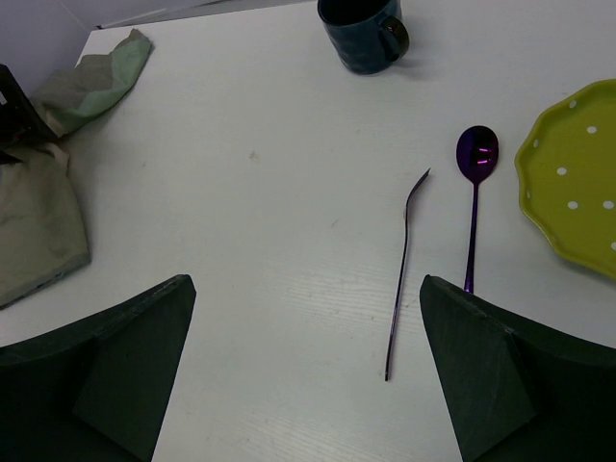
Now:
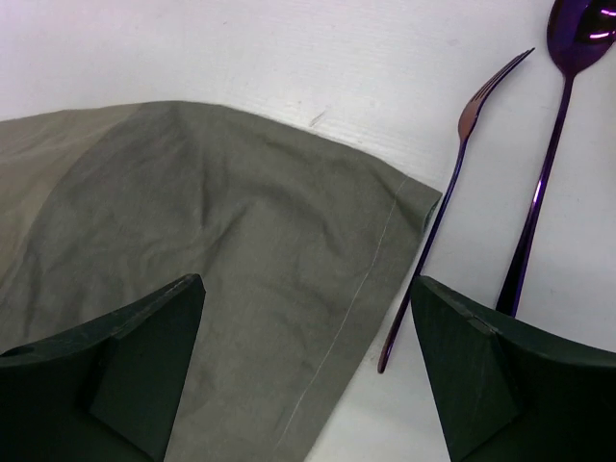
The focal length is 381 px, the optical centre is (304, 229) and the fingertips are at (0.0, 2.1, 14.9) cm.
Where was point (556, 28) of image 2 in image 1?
[460, 159]
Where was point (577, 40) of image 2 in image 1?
[472, 165]
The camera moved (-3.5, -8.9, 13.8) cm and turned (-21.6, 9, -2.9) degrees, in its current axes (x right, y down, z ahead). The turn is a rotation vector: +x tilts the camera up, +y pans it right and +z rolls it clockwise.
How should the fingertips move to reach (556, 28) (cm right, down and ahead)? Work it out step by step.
Match in image 1: (460, 159)
Lens distortion: small
Corrected for the turn = (460, 159) rotated by (21.6, -9, 2.9) degrees = (418, 8)
Parallax in x = 418 - 556 = -138 px
Pixels from centre = 418 - 304 = 114 px
Depth = (focal length * move right - pixels from centre * move ahead) / parallax = (381 * (-3.5) - 114 * 13.8) / (-138) = (-1333.5 - 1573.2) / (-138) = -2906.7 / (-138) = 21.1 cm
Right of the camera ≈ 14.2 cm
Down from the camera ≈ -11.4 cm
From the fingertips = (right, down, depth) - fingertips = (14.2, -11.4, 21.1) - (0.0, 2.1, 14.9) = (14.2, -13.5, 6.2) cm
Is that point where the fingertips would close? no
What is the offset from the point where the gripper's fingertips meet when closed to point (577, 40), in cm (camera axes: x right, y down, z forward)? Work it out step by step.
Match in image 1: (472, 165)
Lens distortion: small
Corrected for the turn = (472, 165) rotated by (21.6, -9, 2.9) degrees = (429, 17)
Parallax in x = 429 - 577 = -148 px
Pixels from centre = 429 - 304 = 125 px
Depth = (focal length * move right - pixels from centre * move ahead) / parallax = (381 * (-3.5) - 125 * 13.8) / (-148) = (-1333.5 - 1725) / (-148) = -3058.5 / (-148) = 20.7 cm
Right of the camera ≈ 15.1 cm
Down from the camera ≈ -10.5 cm
From the fingertips = (right, down, depth) - fingertips = (15.1, -10.5, 20.7) - (0.0, 2.1, 14.9) = (15.1, -12.6, 5.8) cm
Is that point where the fingertips would close? no
